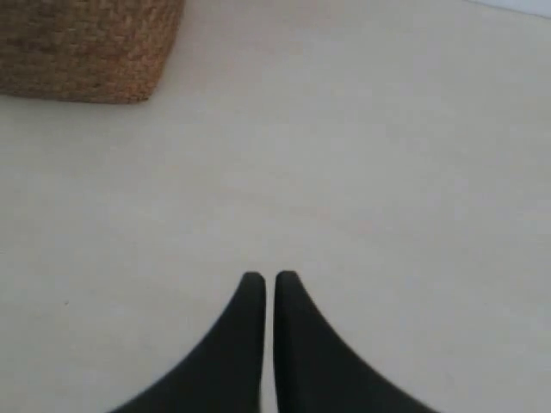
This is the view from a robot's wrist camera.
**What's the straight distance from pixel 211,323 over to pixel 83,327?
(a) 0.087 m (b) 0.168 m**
(a)

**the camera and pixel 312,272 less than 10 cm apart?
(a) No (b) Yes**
(a)

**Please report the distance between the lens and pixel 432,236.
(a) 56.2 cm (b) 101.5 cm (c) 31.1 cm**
(c)

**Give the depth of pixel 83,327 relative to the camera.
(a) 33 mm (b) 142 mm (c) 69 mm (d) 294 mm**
(d)

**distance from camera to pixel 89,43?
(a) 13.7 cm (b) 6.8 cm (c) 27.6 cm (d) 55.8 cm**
(c)

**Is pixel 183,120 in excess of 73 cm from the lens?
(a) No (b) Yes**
(a)

